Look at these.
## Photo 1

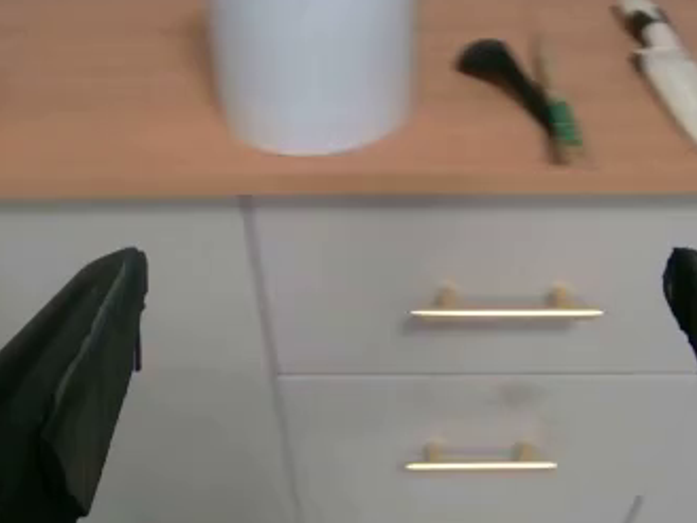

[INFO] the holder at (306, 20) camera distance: 40.2cm
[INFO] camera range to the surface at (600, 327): 55.4cm
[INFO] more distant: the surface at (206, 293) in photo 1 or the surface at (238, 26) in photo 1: the surface at (206, 293) in photo 1
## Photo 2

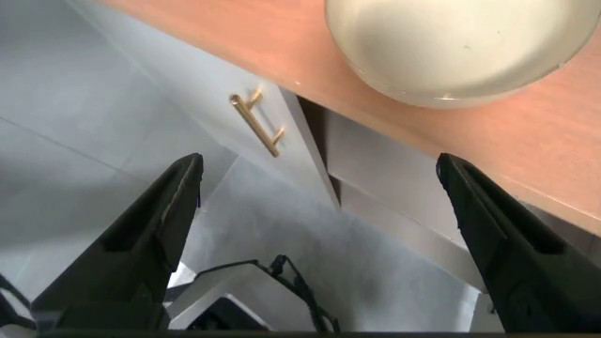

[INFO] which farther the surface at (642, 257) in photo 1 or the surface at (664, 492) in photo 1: the surface at (664, 492) in photo 1
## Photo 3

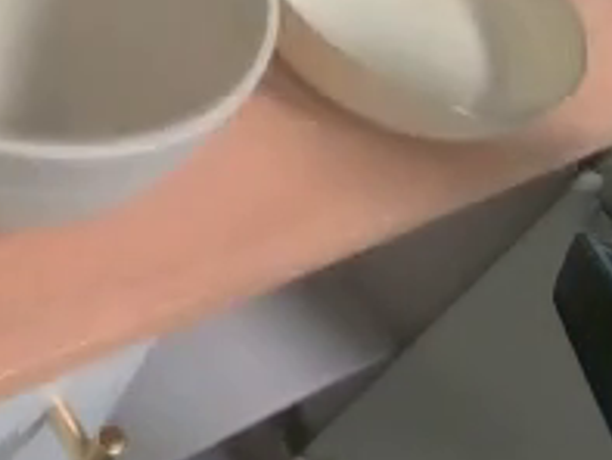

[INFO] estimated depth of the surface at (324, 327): 83.3cm
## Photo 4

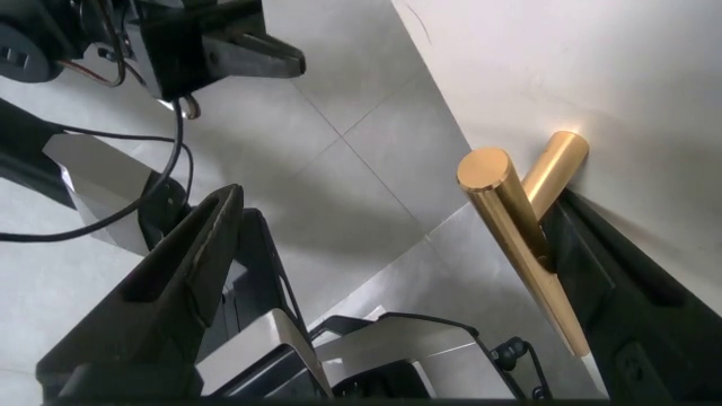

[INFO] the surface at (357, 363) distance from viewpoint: 71.0cm
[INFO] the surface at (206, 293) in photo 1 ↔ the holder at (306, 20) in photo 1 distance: 22.3cm
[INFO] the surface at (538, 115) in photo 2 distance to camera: 18.5cm
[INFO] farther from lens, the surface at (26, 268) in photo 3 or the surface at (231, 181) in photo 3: the surface at (231, 181) in photo 3
